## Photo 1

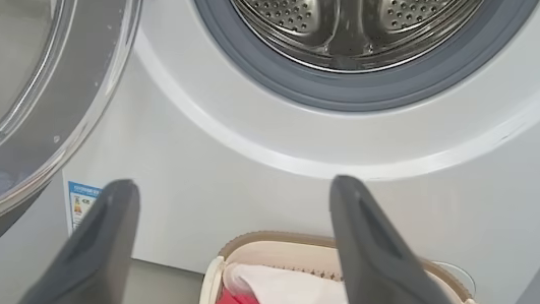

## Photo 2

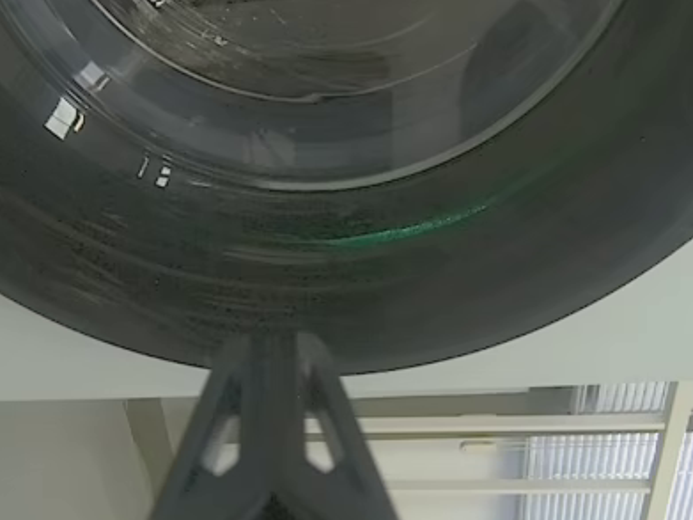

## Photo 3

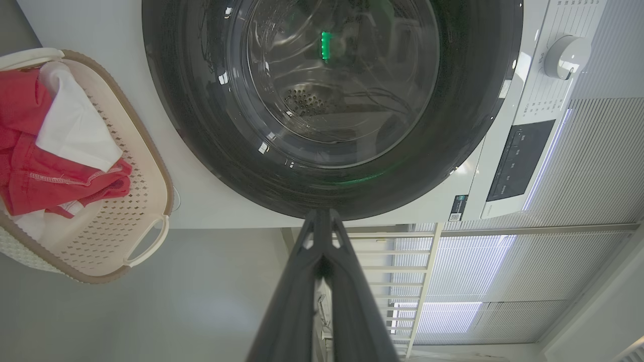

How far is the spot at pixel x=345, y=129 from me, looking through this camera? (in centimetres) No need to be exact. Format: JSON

{"estimate_cm": 45}

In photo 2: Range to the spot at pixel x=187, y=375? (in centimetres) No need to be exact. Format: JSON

{"estimate_cm": 48}

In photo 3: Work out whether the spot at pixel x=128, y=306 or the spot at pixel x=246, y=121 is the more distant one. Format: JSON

{"estimate": "spot at pixel x=128, y=306"}

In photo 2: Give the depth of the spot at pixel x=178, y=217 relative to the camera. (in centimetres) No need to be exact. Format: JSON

{"estimate_cm": 47}

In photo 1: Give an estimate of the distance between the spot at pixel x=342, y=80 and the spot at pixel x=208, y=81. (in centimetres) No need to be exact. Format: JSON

{"estimate_cm": 15}

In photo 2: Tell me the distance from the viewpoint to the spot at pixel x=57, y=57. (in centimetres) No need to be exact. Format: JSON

{"estimate_cm": 43}

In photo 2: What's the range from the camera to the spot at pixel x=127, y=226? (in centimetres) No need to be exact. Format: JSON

{"estimate_cm": 46}

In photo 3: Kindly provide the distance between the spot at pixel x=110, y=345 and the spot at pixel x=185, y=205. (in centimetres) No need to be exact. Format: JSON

{"estimate_cm": 35}

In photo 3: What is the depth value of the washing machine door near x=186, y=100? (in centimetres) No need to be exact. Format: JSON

{"estimate_cm": 38}

